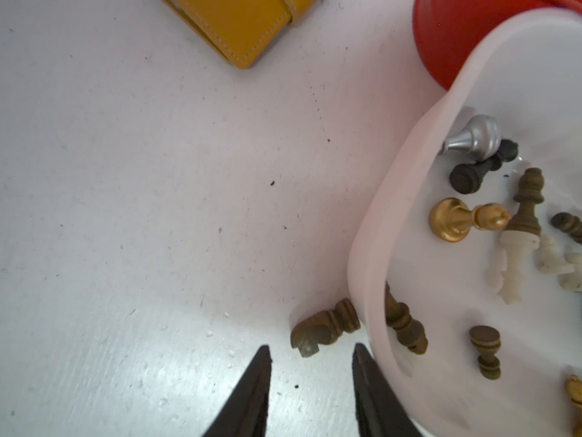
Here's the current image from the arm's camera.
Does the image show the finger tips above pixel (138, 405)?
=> Yes.
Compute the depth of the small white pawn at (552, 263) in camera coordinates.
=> The depth is 16.2cm.
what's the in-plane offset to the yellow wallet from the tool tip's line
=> The offset is 4.2cm left and 11.5cm up.
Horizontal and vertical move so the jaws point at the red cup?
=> You'd go 7.4cm right and 11.6cm up.
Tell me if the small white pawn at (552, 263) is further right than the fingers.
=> Yes
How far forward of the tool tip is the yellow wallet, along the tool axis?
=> Still 9.6cm.
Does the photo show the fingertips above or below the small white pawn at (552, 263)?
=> The fingertips appear below the small white pawn at (552, 263) in the photo.
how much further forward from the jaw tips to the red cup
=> Around 9.8cm forward.
